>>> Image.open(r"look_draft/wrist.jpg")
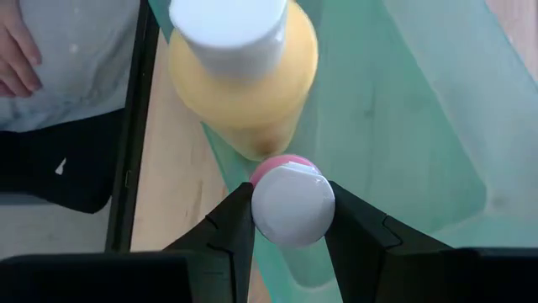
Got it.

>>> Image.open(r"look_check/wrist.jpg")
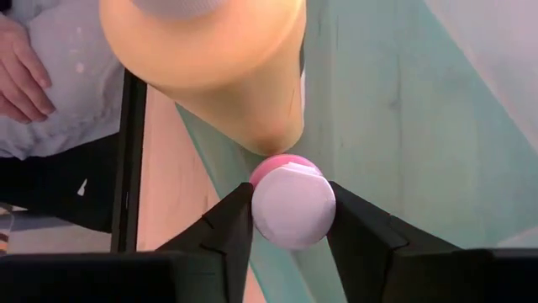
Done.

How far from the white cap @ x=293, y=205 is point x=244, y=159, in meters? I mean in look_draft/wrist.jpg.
0.13 m.
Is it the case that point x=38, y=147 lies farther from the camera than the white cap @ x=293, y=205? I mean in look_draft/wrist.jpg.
Yes.
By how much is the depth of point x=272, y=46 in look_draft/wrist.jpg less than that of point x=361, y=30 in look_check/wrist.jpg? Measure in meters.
0.12 m.
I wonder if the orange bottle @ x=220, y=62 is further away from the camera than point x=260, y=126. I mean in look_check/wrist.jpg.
No.
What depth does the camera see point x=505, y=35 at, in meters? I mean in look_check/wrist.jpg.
0.18 m.
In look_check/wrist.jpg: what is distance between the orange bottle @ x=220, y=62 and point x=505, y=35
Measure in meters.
0.21 m.
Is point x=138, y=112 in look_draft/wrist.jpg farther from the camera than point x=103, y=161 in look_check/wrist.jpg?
No.
